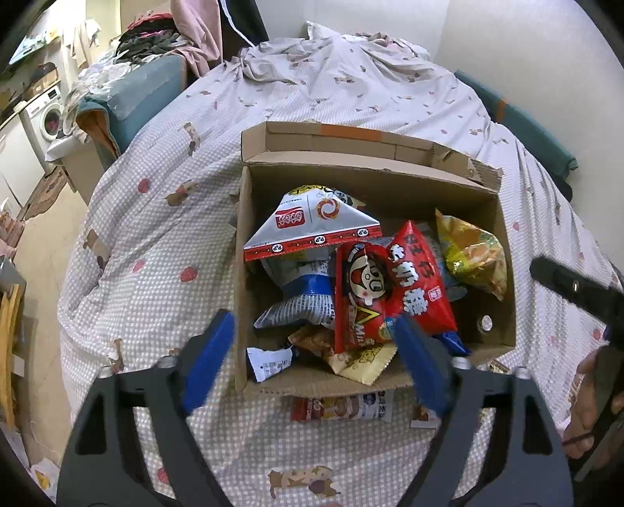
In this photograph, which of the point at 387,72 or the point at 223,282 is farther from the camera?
the point at 387,72

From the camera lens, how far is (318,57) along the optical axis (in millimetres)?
756

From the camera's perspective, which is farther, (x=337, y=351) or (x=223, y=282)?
(x=223, y=282)

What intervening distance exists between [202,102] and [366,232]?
1.695ft

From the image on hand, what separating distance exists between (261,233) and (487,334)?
28.2 centimetres

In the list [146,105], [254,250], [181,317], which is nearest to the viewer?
[254,250]

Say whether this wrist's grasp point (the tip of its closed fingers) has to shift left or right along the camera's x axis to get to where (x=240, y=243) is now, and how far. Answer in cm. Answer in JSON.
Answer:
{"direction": "left", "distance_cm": 5.3}

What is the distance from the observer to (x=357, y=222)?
17.3 centimetres

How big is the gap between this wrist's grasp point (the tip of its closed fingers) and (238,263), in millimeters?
68

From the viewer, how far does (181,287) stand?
0.257 metres

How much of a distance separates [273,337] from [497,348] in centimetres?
25.1

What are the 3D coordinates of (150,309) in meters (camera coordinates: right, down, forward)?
(-0.197, 0.072, 0.235)

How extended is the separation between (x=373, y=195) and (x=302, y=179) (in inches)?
3.06

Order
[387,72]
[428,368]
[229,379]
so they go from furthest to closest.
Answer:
[387,72], [229,379], [428,368]

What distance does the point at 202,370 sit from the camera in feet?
0.236

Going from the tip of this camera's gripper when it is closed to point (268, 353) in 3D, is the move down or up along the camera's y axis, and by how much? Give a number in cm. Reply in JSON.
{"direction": "down", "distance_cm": 5.1}

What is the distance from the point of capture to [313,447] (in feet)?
0.579

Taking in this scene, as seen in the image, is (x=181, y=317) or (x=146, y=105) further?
(x=146, y=105)

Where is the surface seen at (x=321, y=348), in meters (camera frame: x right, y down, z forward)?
(0.007, 0.093, 0.216)

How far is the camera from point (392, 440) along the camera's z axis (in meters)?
0.183

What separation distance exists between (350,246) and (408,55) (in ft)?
4.343

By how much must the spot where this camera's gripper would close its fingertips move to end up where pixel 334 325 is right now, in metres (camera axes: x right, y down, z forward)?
(0.020, 0.035, 0.083)

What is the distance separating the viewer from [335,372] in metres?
0.192

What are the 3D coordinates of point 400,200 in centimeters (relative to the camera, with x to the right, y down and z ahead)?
(9.5, -5.4, 24.6)

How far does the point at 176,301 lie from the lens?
24.6cm

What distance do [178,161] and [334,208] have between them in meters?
0.328

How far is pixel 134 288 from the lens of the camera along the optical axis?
247 mm
